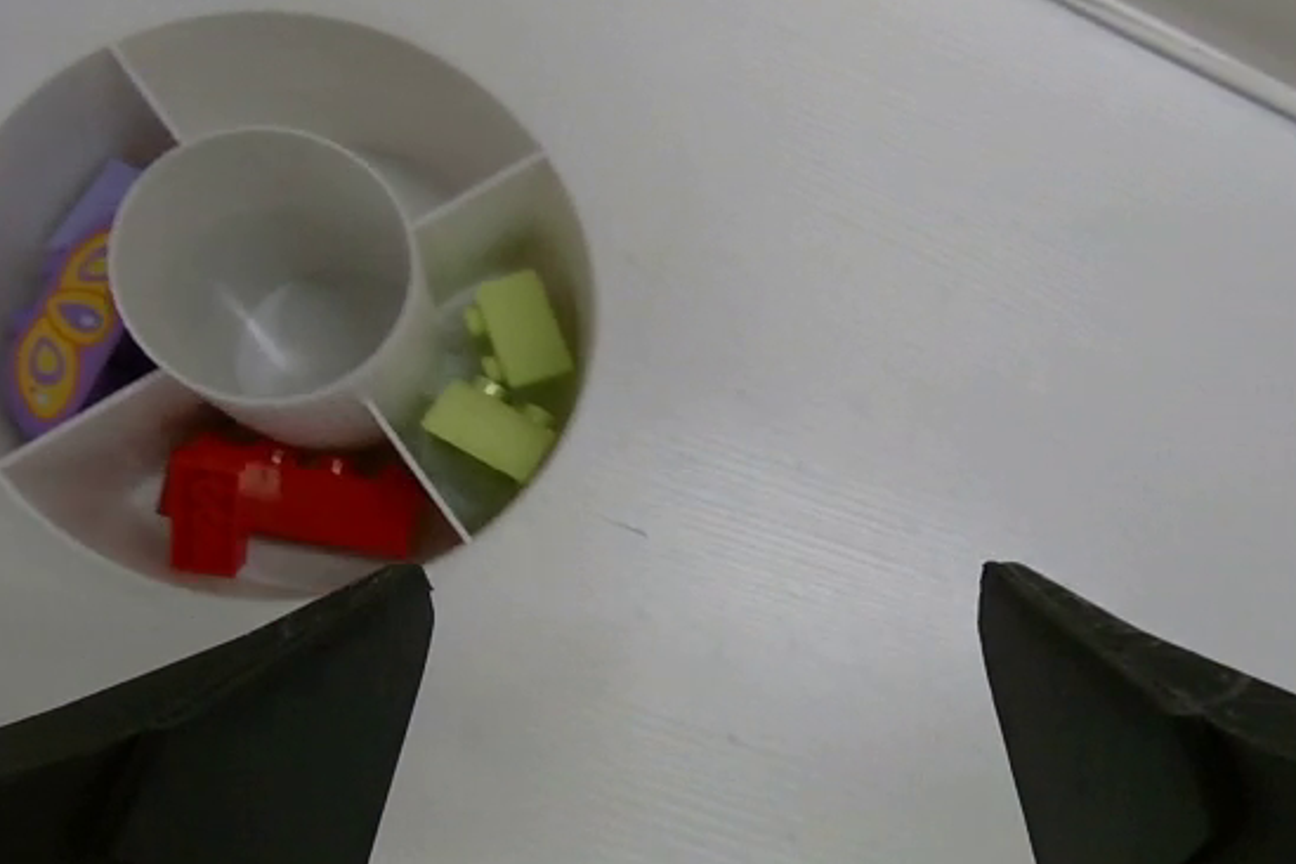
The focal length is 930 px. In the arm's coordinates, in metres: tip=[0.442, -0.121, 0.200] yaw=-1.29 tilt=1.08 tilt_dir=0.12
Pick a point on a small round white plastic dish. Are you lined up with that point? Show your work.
Small round white plastic dish: pixel (329, 69)
Where the gripper would land, going straight down: (576, 616)
Error right in the image ≈ -0.077 m
Error up in the image ≈ 0.141 m
Image right, in the arm's axes = (cos(yaw), sin(yaw)) = (cos(-1.29), sin(-1.29)) = (0.277, -0.961)
Image up, in the arm's axes = (-sin(yaw), cos(yaw)) = (0.961, 0.277)
Move = error right * image right + error up * image up = -0.077 * (0.277, -0.961) + 0.141 * (0.961, 0.277) = (0.114, 0.113) m
Goal = tip + move = (0.442, -0.121) + (0.114, 0.113) = (0.556, -0.008) m
Length of the move = sqrt(0.114^2 + 0.113^2) = 0.161 m
Lined up (within 0.02 m)? 0.161 >= 0.02, so no
